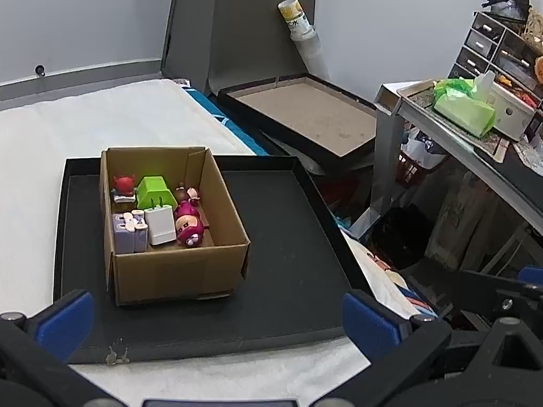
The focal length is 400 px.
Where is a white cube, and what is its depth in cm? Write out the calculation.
Pixel: (161, 225)
Edges: (157, 207), (164, 243)
Span in pixels = sqrt((164 - 157)^2 + (243 - 207)^2) = 37 px
True span ≈ 5.0 cm
Depth = focal length * true span / span in pixels = 400 * 5.0 / 37 = 54.1 cm
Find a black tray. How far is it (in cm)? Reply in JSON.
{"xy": [287, 270], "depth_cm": 56.2}
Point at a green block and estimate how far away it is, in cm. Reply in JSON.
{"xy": [153, 189], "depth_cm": 55.0}
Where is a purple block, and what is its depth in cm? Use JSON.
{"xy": [128, 233], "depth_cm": 49.3}
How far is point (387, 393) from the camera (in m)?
0.061
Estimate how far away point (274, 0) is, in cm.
104.6
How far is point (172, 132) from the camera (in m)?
0.770
